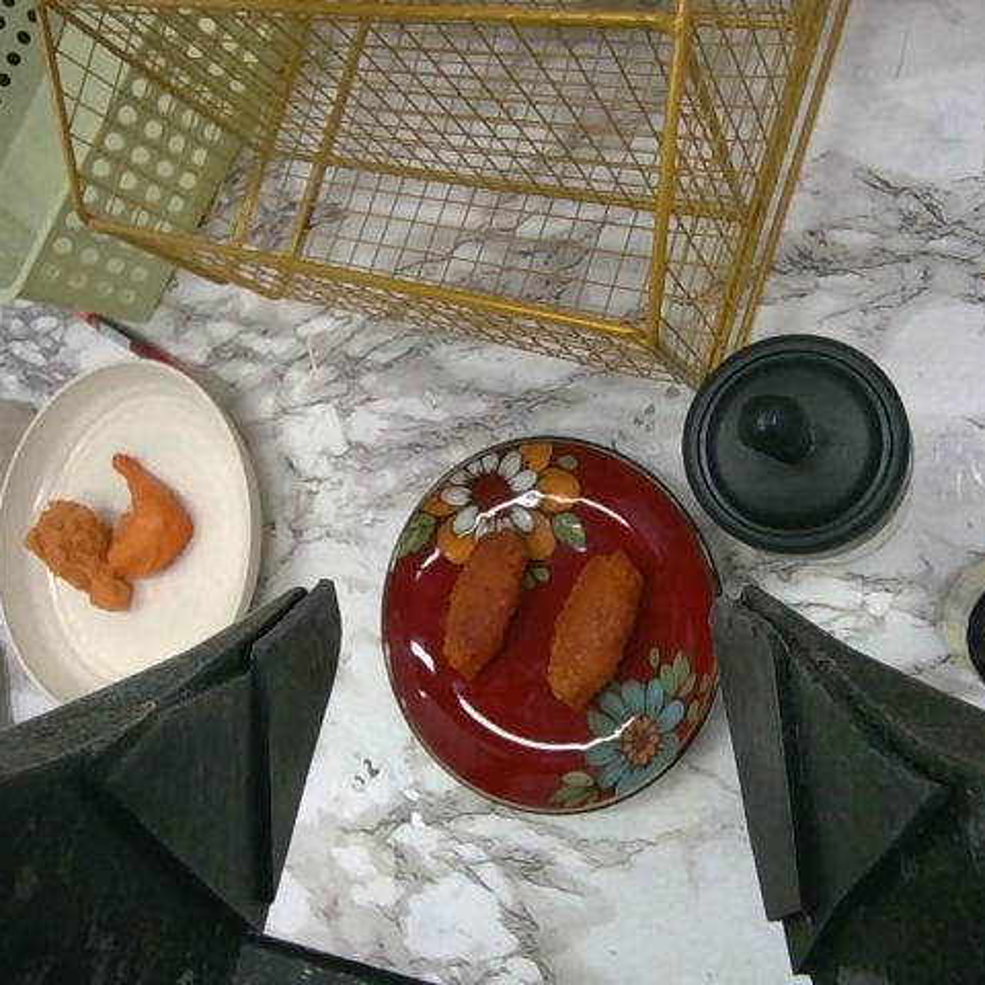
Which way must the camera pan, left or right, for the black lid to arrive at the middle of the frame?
right
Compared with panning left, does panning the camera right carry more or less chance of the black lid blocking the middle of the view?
more
